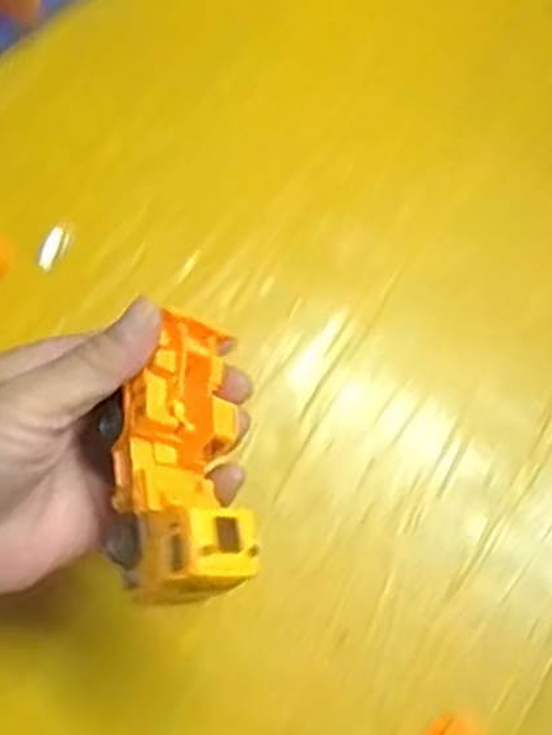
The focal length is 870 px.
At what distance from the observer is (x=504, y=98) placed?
51.2cm

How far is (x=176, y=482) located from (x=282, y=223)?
196mm

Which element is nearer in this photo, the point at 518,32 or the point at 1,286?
the point at 1,286

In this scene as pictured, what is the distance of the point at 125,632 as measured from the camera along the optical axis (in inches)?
15.64

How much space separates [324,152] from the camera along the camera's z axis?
0.495 metres

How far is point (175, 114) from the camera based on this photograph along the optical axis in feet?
1.627

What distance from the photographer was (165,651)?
1.294 feet

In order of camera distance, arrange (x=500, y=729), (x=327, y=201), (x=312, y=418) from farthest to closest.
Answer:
(x=327, y=201), (x=312, y=418), (x=500, y=729)

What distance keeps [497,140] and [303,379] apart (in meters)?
0.188

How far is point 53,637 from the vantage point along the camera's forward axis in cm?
39.6

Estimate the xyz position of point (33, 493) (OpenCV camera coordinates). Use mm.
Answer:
(-93, 48, 335)

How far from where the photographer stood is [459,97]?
0.512m

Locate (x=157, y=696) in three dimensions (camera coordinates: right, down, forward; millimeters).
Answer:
(-52, 142, 389)

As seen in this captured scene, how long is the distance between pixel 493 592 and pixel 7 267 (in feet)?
0.942

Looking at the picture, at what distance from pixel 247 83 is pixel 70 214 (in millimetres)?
133

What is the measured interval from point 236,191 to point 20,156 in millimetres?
122

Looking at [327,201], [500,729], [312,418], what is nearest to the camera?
[500,729]

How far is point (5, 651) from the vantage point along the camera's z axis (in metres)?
0.392

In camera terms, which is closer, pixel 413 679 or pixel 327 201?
pixel 413 679

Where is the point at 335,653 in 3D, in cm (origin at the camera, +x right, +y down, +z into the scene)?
(2.6, 12.6, 39.9)

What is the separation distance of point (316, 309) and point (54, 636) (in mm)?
202

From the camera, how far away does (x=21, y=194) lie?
465 millimetres
